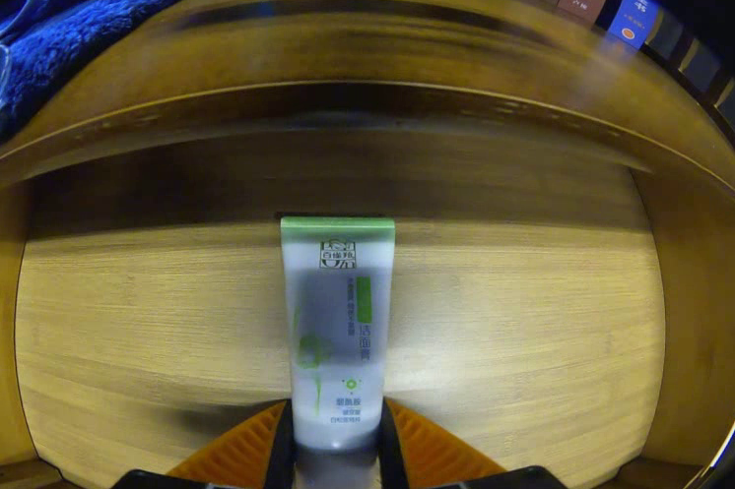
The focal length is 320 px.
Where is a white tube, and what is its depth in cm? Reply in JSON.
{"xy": [337, 238], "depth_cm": 11.2}
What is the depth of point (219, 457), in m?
0.090
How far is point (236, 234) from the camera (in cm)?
15.9
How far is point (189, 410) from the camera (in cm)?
14.3
